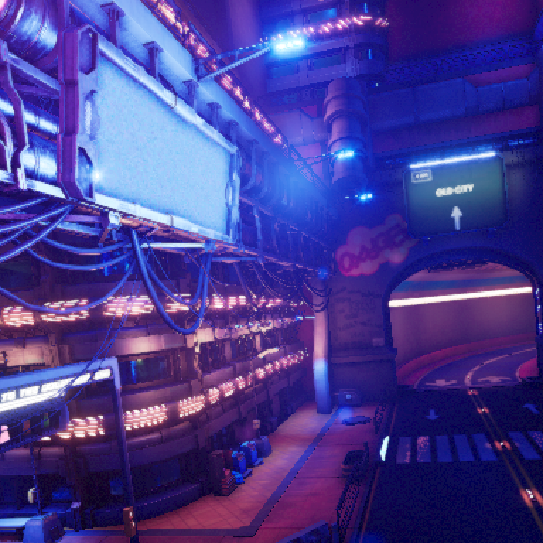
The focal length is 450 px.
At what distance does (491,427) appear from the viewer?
82.5 ft

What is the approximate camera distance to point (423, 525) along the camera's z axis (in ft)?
48.9

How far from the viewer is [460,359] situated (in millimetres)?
54823

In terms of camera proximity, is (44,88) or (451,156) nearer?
(44,88)

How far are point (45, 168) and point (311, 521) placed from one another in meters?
14.4

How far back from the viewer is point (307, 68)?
5048 cm

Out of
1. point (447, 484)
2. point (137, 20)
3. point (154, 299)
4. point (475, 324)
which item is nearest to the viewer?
point (137, 20)

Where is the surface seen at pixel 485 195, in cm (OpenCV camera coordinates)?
(1660, -571, 3399)

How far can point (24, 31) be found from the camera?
9.43 metres

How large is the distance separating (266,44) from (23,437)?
12.2 m

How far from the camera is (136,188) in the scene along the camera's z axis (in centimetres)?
1090

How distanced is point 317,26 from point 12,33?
45851mm

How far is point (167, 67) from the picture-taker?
13.8 meters

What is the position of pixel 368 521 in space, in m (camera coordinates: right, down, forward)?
(3.71, 9.59, 15.89)

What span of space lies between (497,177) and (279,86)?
26.2m

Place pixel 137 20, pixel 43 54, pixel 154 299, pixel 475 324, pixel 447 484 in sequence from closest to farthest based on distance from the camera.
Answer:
pixel 43 54, pixel 137 20, pixel 154 299, pixel 447 484, pixel 475 324

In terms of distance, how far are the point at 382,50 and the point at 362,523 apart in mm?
47447

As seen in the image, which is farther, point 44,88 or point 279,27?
point 279,27

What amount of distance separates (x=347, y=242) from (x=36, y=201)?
30092 mm

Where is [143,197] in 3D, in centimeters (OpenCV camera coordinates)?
(-281, -159, 1115)

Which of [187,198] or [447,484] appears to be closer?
[187,198]

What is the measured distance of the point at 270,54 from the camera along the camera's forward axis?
5166cm

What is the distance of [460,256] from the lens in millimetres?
37194
